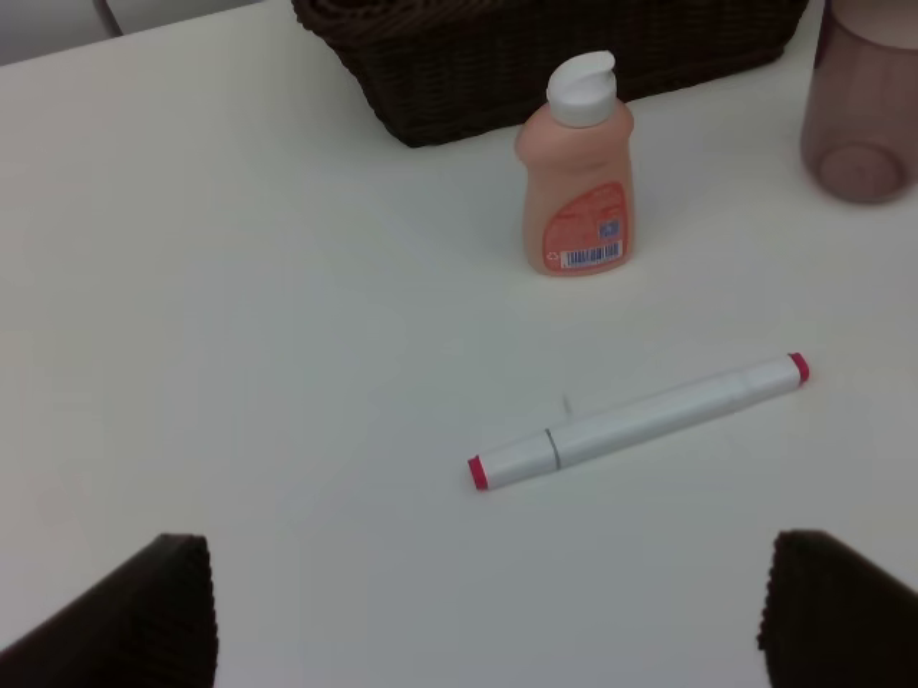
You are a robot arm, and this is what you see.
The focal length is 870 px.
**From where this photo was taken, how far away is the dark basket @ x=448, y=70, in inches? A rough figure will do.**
It's 18 inches away.

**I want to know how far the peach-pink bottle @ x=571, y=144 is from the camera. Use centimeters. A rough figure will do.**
It's roughly 38 centimeters from the lens.

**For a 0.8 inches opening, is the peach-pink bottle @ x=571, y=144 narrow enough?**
Nope.

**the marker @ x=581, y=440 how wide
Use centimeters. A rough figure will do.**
Looks like 2 centimeters.

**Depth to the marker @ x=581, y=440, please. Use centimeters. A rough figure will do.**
It's about 38 centimeters away.

